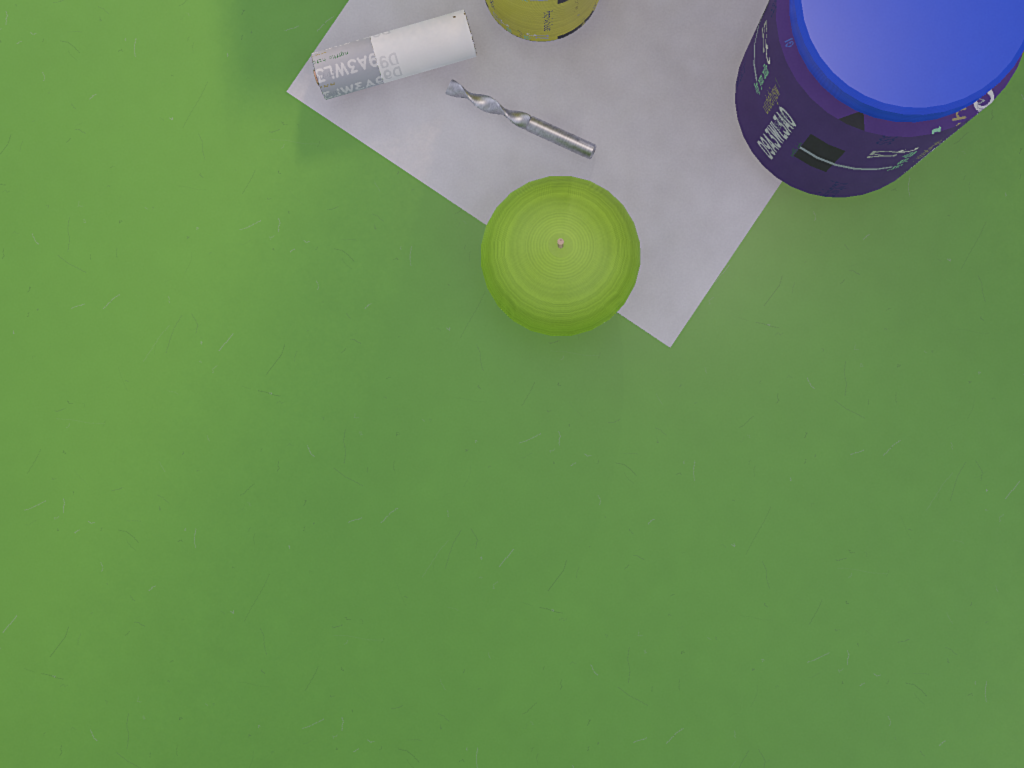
Point (804, 51) is at a depth of 19.4 inches.
Seen from the camera, the battery at (393, 55) lies at a depth of 24.2 inches.
The camera is separated from point (825, 57) by 19.1 inches.
The image puts point (997, 42) at a depth of 19.0 inches.
